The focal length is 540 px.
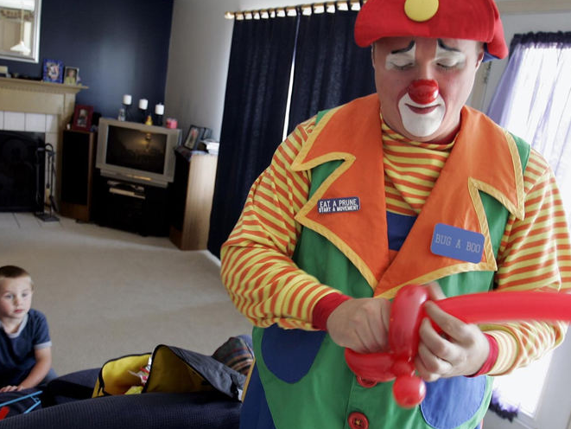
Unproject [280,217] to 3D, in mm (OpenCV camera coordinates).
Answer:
(-9, 5, 829)

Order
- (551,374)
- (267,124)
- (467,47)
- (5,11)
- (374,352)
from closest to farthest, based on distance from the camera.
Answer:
1. (374,352)
2. (467,47)
3. (551,374)
4. (267,124)
5. (5,11)

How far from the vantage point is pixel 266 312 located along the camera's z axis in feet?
2.45

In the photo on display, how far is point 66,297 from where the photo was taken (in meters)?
3.58

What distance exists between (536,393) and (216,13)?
4.33 m

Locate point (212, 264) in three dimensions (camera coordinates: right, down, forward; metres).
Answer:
(-0.66, 0.45, 4.83)

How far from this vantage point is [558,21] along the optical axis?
2.41 m

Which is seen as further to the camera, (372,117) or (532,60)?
(532,60)

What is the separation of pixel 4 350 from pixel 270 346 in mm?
1585

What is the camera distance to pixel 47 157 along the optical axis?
5597 mm

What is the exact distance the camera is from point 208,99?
17.7ft

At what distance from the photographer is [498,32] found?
0.77 meters

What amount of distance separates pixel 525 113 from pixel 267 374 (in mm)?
2143

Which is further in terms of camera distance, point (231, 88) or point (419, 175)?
point (231, 88)

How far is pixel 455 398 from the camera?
784 mm

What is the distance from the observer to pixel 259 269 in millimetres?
758

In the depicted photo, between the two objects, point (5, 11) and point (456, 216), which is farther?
point (5, 11)

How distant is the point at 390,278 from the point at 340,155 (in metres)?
0.20

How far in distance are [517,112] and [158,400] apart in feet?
6.90

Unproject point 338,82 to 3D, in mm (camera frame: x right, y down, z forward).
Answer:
(335, -847, 3529)

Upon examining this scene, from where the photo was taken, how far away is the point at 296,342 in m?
0.81

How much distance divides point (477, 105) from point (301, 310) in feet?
7.70

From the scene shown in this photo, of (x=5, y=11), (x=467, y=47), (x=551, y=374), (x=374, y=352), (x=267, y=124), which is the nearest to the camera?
(x=374, y=352)
